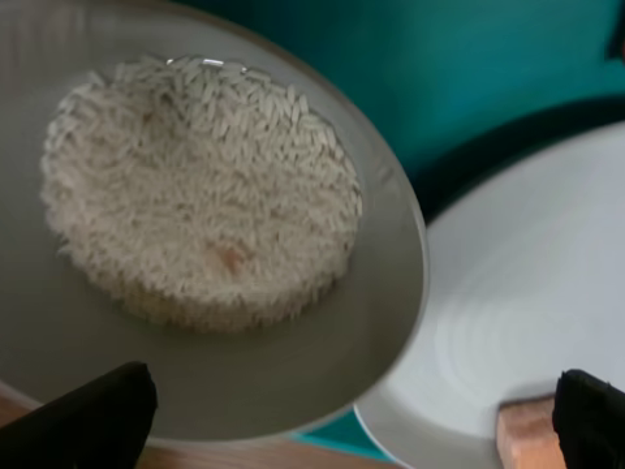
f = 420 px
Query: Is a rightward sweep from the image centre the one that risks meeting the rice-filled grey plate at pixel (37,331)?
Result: no
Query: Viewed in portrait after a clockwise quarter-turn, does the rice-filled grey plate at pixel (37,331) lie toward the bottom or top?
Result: top
